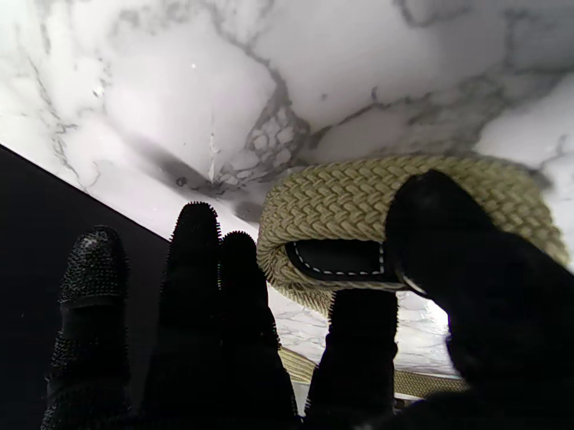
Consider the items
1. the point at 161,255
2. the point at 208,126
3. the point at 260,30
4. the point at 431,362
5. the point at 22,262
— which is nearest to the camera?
the point at 260,30

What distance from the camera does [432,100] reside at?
3.77 inches

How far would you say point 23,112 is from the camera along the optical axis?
0.381ft

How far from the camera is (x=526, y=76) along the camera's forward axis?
0.088 m

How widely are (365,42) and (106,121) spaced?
9.3 cm

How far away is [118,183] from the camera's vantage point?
0.153 m

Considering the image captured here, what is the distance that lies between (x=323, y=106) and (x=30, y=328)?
155mm

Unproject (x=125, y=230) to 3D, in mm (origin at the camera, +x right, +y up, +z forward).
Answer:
(-94, -9, 180)

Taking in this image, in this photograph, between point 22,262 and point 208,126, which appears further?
point 22,262

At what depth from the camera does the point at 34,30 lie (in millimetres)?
87

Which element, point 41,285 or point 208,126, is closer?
point 208,126

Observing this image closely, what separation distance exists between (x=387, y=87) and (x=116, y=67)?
8.0 cm

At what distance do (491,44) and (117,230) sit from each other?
0.588ft

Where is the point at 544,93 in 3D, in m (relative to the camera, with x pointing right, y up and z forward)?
(0.065, 0.031, 0.091)

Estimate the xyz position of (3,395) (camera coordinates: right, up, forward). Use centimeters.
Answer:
(-11.7, -7.5, 12.0)

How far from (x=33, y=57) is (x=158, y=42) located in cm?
4.5

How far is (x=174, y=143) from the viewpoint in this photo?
12.3 cm

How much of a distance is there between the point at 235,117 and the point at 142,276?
0.400 feet

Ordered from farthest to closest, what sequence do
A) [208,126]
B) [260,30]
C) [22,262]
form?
[22,262]
[208,126]
[260,30]

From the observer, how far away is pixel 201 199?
15.8cm

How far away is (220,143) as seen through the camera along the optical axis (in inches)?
4.73

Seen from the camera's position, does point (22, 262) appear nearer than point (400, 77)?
No

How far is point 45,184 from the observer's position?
0.488ft
